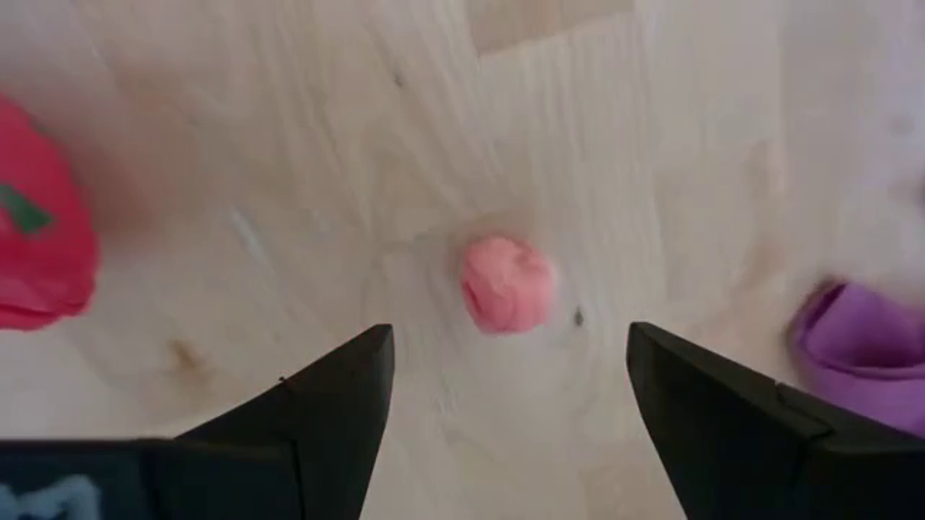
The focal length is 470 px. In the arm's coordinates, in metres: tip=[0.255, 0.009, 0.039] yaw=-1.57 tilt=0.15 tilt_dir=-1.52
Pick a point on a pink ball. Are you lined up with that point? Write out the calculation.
Pink ball: at (509, 273)
Spot straight below the gripper: (485, 292)
Gap right in the picture ~ 0.007 m
Gap up in the picture ~ 0.005 m
Picture right, in the arm's axes = (cos(yaw), sin(yaw)) = (cos(-1.57), sin(-1.57)) = (0.001, -1.000)
Picture up, in the arm's axes = (-sin(yaw), cos(yaw)) = (1.000, 0.001)
Move = gap right * picture right + gap up * picture up = 0.007 * (0.001, -1.000) + 0.005 * (1.000, 0.001) = (0.005, -0.007) m
Goal = tip + move = (0.255, 0.009) + (0.005, -0.007) = (0.260, 0.002) m
Length of the move = sqrt(0.005**2 + (-0.007)**2) = 0.009 m
Lined up (within 0.02 m)? 0.009 < 0.02, so yes
